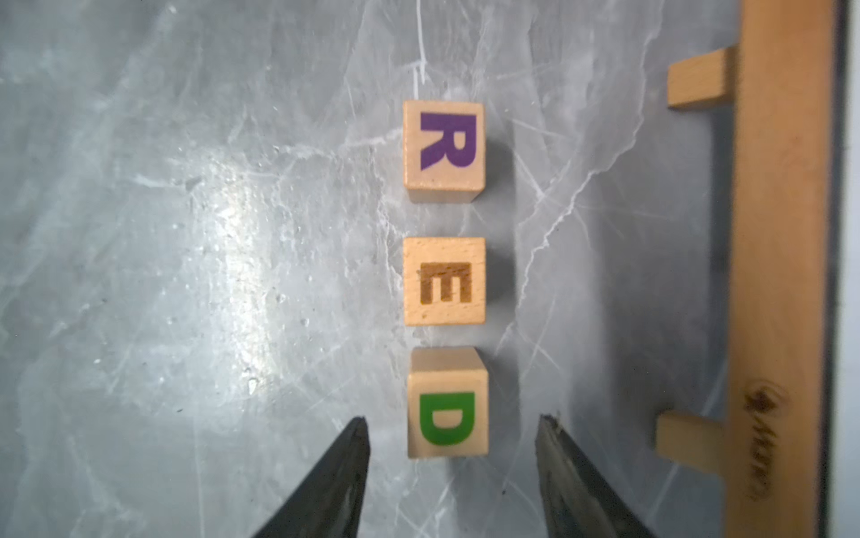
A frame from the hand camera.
Query: In this image, is the wooden easel at pixel 782,233 less than 2.1in from the tips of the fingers?
Result: no
